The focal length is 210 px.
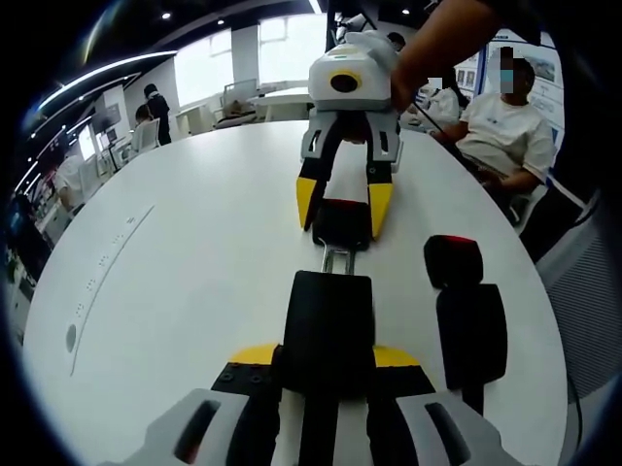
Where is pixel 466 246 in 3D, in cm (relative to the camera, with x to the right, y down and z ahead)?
(12.3, -0.4, 14.4)

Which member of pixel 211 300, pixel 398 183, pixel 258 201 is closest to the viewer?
pixel 211 300

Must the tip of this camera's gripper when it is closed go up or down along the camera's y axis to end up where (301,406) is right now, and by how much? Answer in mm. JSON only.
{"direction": "down", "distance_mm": 37}

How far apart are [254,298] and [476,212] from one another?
306mm

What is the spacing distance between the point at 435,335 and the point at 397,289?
0.049m

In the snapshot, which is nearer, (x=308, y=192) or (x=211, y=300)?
(x=211, y=300)

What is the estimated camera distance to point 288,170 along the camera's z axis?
0.294 meters

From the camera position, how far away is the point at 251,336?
131mm

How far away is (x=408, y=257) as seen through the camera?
17.9 centimetres

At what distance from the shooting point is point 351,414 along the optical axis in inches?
3.76

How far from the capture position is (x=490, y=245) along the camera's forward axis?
7.52 inches

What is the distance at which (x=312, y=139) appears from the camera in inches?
7.54

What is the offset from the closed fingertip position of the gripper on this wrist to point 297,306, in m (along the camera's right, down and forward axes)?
(-0.016, -0.028, -0.007)

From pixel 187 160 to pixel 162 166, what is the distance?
90 millimetres

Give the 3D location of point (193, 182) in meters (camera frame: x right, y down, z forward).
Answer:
(-0.217, -0.117, 0.289)

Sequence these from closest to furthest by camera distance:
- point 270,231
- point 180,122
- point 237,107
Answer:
1. point 270,231
2. point 237,107
3. point 180,122

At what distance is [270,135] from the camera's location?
17.09 inches

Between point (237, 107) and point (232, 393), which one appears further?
point (237, 107)

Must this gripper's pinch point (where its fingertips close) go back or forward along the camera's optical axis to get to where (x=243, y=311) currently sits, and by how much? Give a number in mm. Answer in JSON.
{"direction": "forward", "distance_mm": 28}

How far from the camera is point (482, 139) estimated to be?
578 millimetres

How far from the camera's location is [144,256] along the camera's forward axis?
0.179 metres

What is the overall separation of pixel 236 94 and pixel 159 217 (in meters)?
2.696

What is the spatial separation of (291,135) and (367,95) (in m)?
0.325

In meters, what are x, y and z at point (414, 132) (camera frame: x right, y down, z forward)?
(0.281, -0.355, 0.500)

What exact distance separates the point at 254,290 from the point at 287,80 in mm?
4412

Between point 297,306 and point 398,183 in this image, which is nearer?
point 297,306

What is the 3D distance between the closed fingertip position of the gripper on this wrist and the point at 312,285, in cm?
3.9
